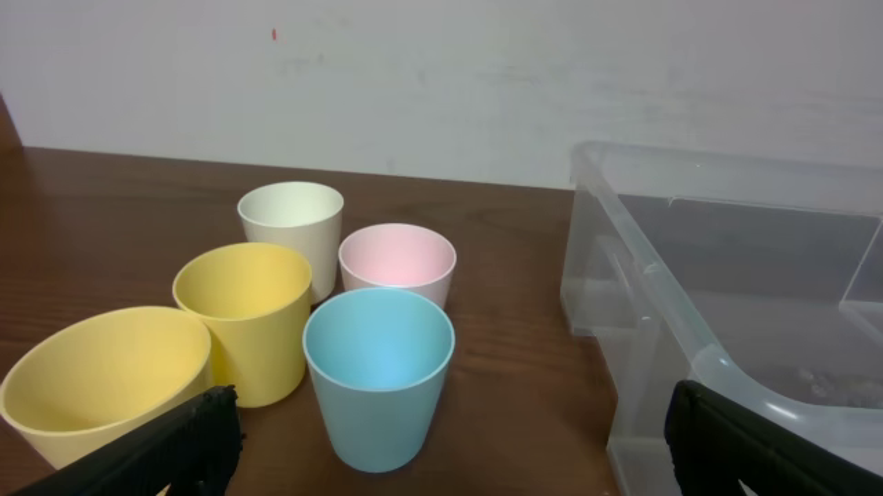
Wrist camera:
### The yellow cup at <240, 287> is the target. Which way does the pink cup at <396, 255> have to move in the image to reach it, right or left?
left

### Which direction should the gripper move sideways to line up with the blue cup at <378, 332>?
left

### From the wrist camera's view, toward which side should the container at <722, 284> be moved to get in line with the gripper?
left

### Toward the blue cup at <378, 332>: does the container at <722, 284> go closer to the camera or farther from the camera?
closer

### Does a 40 cm forward stroke of the gripper leave the fingertips short of the pink cup at <396, 255>?
no

### Relative to where the pink cup at <396, 255> is in the frame, is the blue cup at <378, 332> up or down?
down

